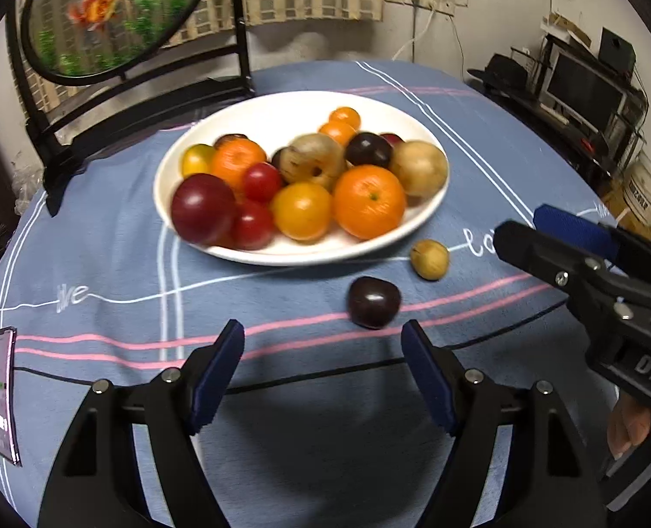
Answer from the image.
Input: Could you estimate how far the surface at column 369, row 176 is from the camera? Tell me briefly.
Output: Roughly 143 millimeters.
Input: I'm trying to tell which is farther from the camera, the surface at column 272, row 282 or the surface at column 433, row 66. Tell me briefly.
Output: The surface at column 433, row 66, it's more distant.
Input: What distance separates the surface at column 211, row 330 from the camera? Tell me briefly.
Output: 147 millimeters or so.
